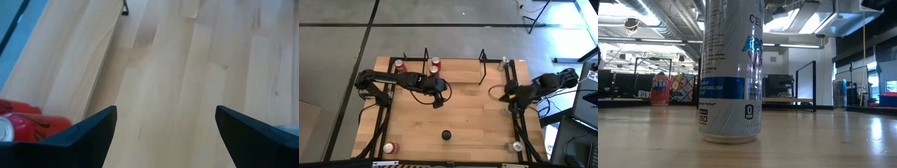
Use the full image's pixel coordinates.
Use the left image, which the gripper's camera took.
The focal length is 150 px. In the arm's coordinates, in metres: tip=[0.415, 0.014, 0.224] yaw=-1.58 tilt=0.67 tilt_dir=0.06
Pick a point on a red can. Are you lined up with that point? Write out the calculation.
Red can: at (28, 126)
Going straight down, the gripper lands at: (161, 127)
Error right in the picture ≈ -0.174 m
Error up in the picture ≈ -0.006 m
Picture right, in the arm's axes = (cos(yaw), sin(yaw)) = (cos(-1.58), sin(-1.58)) = (-0.009, -1.000)
Picture up, in the arm's axes = (-sin(yaw), cos(yaw)) = (1.000, -0.009)
Move = error right × picture right + error up × picture up = -0.174 × (-0.009, -1.000) + (-0.006) × (1.000, -0.009) = (-0.004, 0.174) m
New position = tip + move = (0.415, 0.014) + (-0.004, 0.174) = (0.411, 0.188) m
Length of the move = √((-0.004)² + 0.174²) = 0.174 m
Lined up (within 0.02 m)? 0.174 ≥ 0.02, so no
